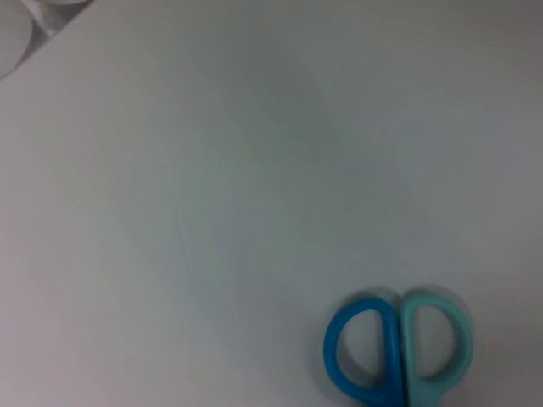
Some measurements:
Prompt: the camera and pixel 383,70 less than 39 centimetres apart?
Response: Yes

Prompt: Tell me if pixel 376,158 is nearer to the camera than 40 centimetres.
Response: Yes

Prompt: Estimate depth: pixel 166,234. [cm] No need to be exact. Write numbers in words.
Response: Eighteen centimetres

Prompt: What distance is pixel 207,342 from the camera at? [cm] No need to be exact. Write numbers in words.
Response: Eighteen centimetres

